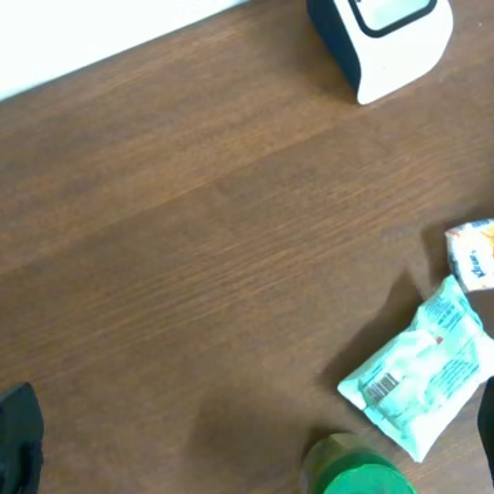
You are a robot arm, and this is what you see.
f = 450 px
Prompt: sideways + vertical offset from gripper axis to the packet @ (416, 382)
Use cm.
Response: Right: 11.7 centimetres / down: 16.9 centimetres.

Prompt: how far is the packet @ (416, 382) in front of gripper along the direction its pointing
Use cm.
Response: Approx. 19.0 centimetres.

